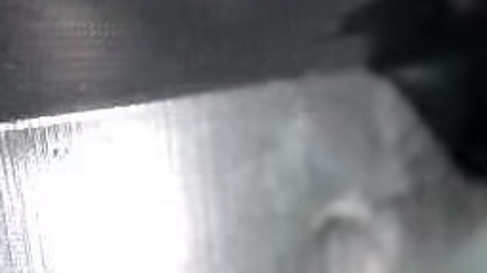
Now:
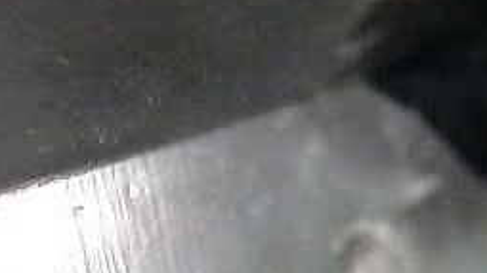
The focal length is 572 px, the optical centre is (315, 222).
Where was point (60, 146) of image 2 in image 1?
moved
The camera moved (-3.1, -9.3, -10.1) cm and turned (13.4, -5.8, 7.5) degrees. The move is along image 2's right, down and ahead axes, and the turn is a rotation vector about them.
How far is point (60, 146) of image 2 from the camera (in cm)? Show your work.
Same point in image 1: it moved, so can't triangulate
Estimated depth: about 6.2 cm
